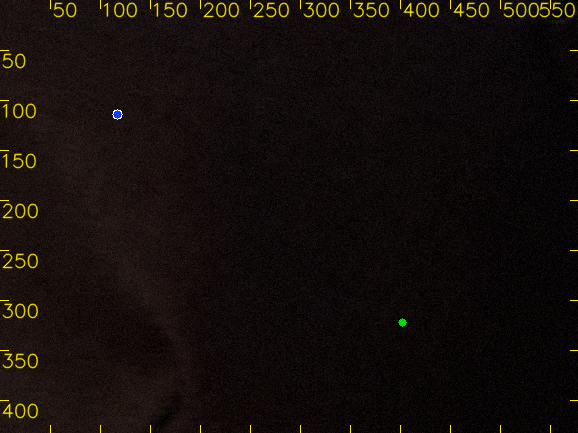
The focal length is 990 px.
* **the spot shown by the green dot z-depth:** 24.2 centimeters.
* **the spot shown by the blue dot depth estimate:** 23.4 centimeters.
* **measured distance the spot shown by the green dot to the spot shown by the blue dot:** 8.3 centimeters.
